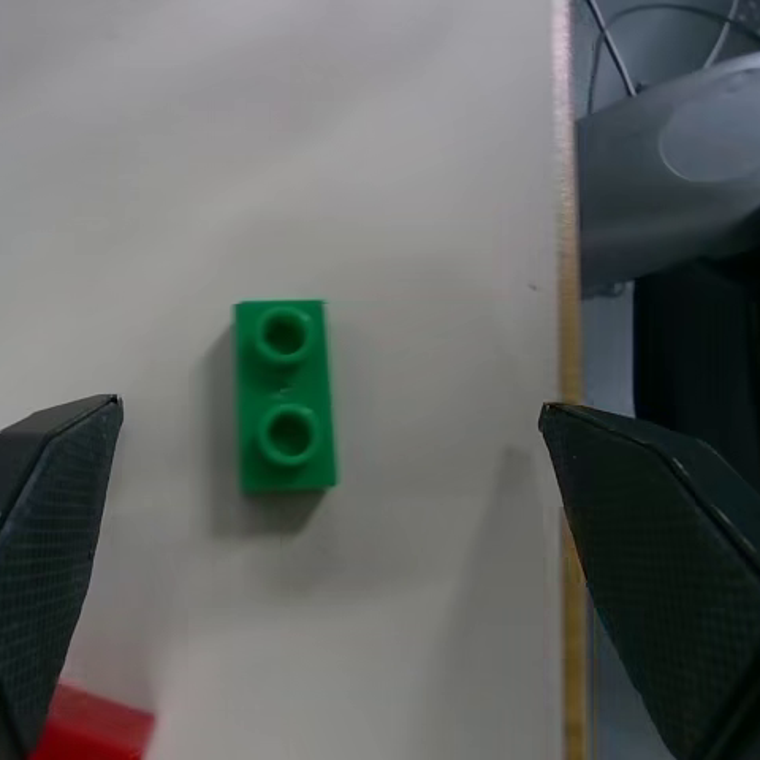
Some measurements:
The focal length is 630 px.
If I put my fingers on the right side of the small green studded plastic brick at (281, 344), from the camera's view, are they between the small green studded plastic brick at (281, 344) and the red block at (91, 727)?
no

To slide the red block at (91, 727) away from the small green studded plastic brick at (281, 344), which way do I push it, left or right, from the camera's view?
left

